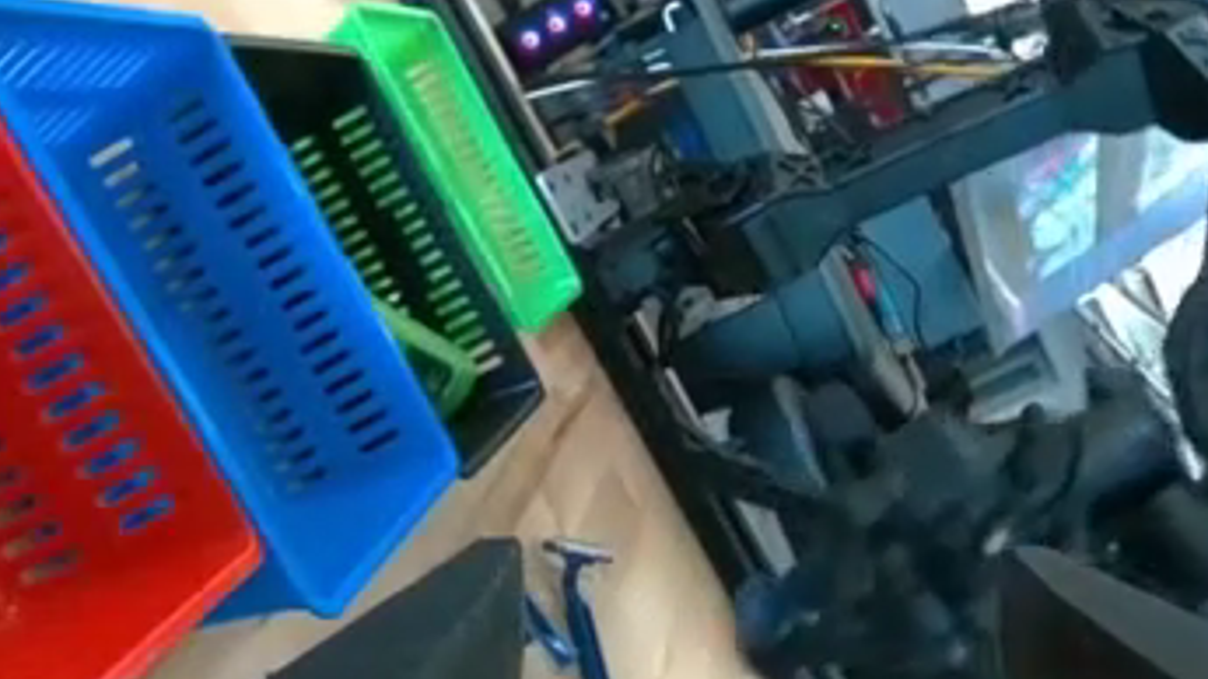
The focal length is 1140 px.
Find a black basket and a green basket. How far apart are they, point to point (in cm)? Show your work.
Black basket: pixel (313, 82), depth ≈ 45.6 cm
Green basket: pixel (390, 33), depth ≈ 52.0 cm
Offset across the image ≈ 4.3 cm
Depth offset = 52.0 − 45.6 = 6.4 cm
Distance = √(offset across the image² + depth offset²) = √(4.3² + 6.4²) = 7.7 cm
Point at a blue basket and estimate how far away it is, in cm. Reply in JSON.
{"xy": [117, 89], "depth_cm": 34.0}
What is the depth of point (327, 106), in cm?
47.8
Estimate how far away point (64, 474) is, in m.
0.259
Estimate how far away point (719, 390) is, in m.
1.213
